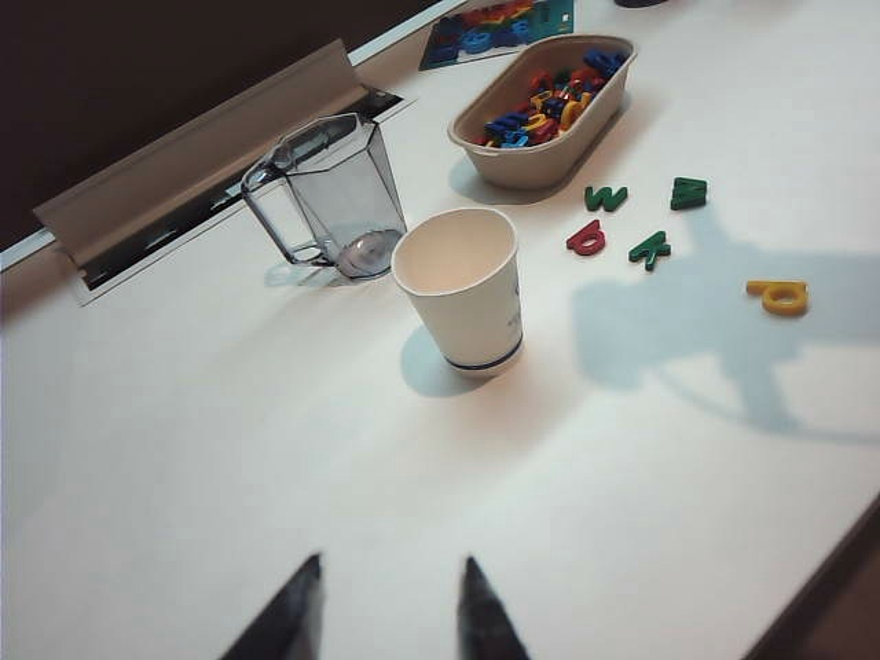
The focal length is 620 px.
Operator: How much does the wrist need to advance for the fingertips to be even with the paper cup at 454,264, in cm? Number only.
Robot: 29.7
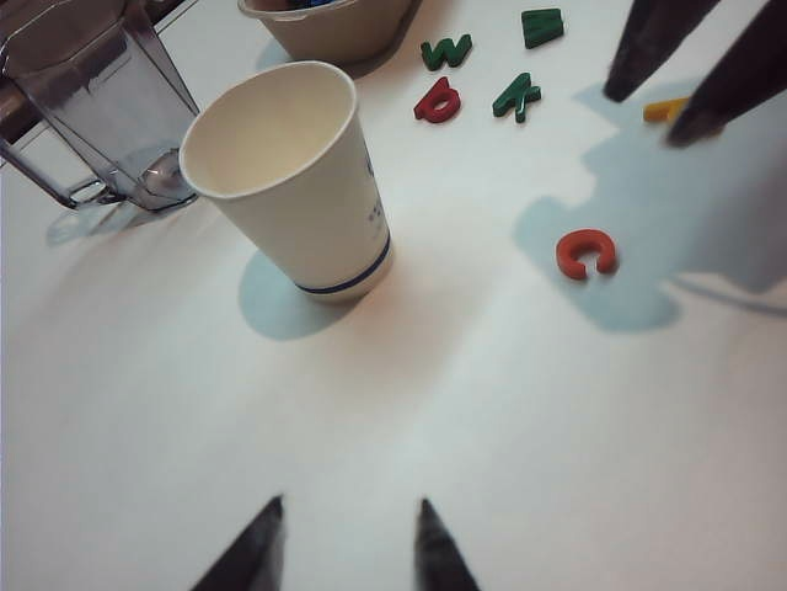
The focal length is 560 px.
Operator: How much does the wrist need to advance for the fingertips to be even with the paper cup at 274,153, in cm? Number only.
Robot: 19.0
